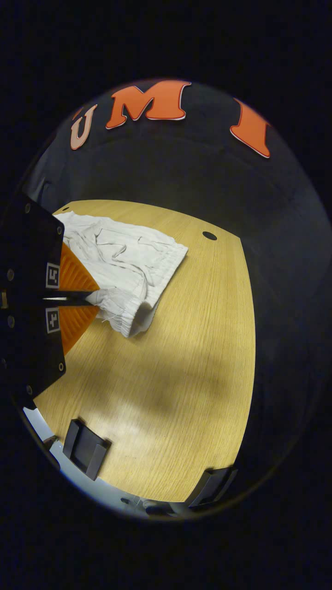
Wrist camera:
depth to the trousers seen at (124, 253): 11.3 inches
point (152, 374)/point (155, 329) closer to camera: point (152, 374)
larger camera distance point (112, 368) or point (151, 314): point (151, 314)
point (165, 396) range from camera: 6.0 inches
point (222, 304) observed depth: 10.4 inches
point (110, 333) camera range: 7.6 inches
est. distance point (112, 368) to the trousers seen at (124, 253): 8.7 inches
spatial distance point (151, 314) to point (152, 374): 3.3 inches
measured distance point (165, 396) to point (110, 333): 4.7 inches
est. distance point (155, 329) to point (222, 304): 6.1 inches
